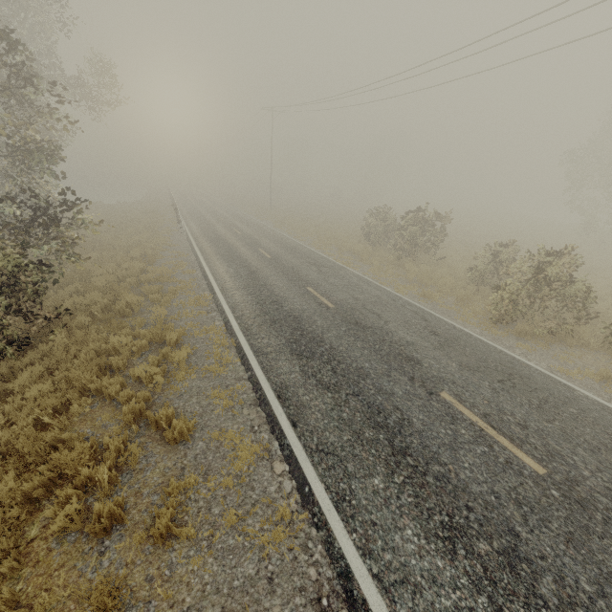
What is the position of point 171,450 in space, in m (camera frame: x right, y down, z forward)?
(-2.43, 2.62, 5.53)

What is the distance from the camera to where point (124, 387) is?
7.03 metres

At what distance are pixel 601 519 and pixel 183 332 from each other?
9.65m

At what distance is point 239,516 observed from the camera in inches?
178

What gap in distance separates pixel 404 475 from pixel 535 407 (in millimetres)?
3864

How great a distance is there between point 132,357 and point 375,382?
631 centimetres

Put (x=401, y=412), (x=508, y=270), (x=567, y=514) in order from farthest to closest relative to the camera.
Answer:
(x=508, y=270) > (x=401, y=412) > (x=567, y=514)

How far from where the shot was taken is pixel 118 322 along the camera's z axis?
9984mm

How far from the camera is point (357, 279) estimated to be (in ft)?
48.5

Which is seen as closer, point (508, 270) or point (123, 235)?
point (508, 270)

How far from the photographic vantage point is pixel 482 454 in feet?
18.0

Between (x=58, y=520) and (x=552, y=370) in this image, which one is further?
(x=552, y=370)

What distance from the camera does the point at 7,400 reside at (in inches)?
251

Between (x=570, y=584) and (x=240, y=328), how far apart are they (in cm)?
836

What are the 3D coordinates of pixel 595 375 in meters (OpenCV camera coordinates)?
(8.04, 1.93, 8.50)

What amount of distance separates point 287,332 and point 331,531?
5.71 m

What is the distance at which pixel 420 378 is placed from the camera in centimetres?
749

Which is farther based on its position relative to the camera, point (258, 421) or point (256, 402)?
point (256, 402)

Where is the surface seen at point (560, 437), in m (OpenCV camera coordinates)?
(4.97, 2.56, 5.97)

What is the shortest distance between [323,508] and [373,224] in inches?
797

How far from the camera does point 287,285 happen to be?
13250 mm

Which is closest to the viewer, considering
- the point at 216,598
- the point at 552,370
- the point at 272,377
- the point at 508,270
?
the point at 216,598

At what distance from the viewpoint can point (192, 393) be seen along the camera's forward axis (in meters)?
6.96
